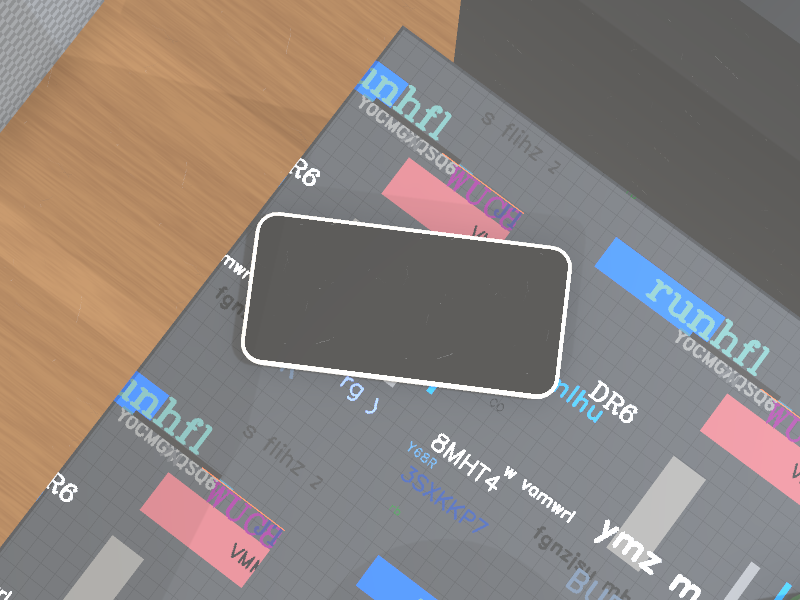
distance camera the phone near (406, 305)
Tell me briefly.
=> Close to 0.91m.
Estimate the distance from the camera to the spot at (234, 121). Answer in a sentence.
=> It's about 1.68m away.
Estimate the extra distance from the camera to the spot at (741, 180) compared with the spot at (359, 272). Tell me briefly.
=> About 0.15m further away.
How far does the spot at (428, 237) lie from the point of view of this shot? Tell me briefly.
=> Maybe 0.92m.
